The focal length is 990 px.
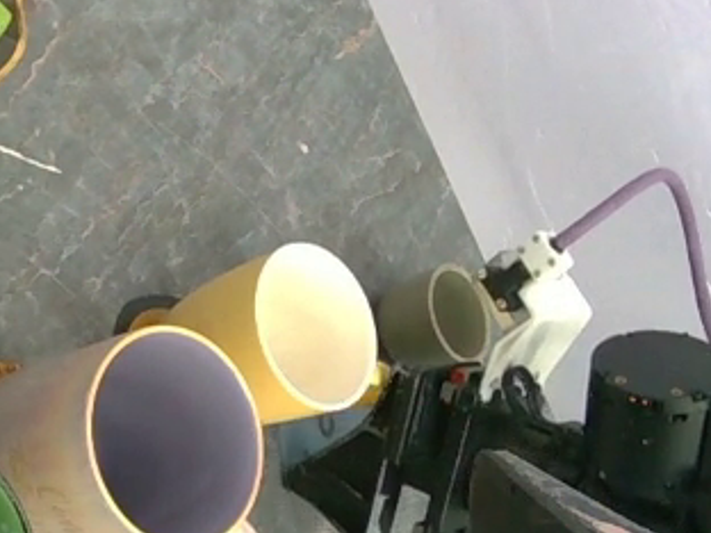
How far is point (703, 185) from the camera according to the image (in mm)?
740

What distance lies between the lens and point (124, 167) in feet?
1.776

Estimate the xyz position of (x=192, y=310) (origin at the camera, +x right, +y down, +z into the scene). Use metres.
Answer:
(-0.078, 0.021, 0.461)

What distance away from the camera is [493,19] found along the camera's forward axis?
0.773 metres

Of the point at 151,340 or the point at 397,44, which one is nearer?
the point at 151,340

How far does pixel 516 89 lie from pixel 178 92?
29.6 cm

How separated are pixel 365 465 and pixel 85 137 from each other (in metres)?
0.231

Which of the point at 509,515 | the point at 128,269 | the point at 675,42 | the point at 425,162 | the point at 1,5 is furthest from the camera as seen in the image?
the point at 425,162

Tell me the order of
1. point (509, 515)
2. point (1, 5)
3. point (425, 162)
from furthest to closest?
point (425, 162) → point (1, 5) → point (509, 515)

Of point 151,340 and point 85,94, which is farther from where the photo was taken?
point 85,94

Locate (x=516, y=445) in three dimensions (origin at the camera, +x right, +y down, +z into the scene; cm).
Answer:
(7.7, 8.9, 49.9)

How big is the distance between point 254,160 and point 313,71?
0.105 meters

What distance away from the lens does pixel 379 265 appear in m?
0.694

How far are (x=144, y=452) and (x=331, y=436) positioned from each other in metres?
0.209

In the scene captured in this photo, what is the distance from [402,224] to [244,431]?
0.360 metres

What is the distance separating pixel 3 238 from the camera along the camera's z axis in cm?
46.8

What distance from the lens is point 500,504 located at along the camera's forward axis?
13.7cm

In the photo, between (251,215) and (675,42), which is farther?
(675,42)

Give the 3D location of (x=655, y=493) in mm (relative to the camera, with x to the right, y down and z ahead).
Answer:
(125, 97, 436)

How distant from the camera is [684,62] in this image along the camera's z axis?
71.9 cm

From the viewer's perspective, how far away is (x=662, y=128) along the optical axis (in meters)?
0.740

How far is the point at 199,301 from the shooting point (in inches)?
18.20

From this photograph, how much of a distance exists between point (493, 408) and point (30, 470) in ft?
0.803
